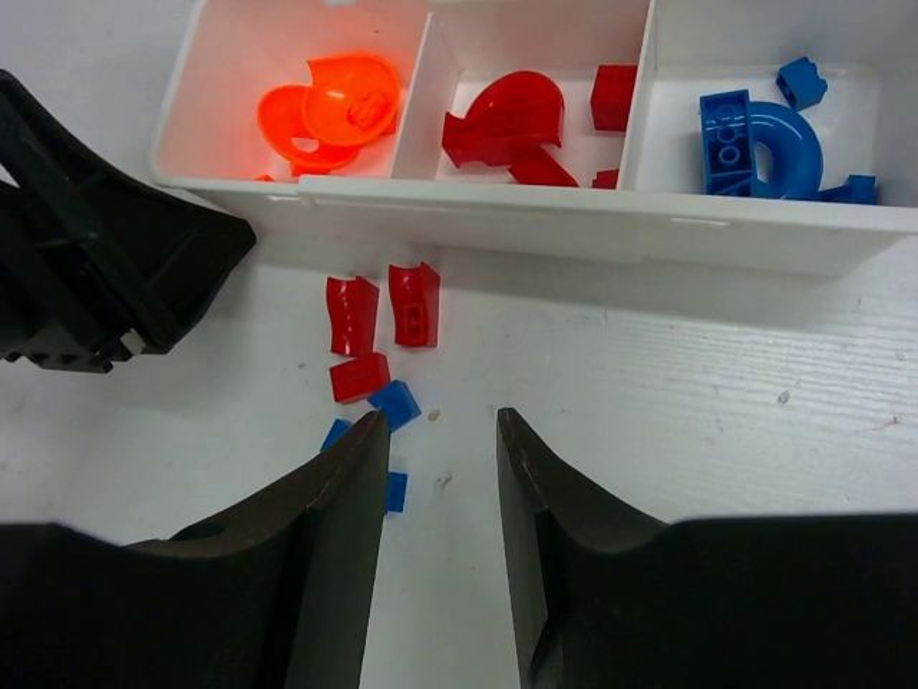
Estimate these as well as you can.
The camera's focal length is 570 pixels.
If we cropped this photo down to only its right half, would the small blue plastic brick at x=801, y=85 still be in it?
yes
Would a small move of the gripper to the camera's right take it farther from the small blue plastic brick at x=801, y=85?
no
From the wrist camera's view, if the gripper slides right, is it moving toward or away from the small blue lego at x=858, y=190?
toward
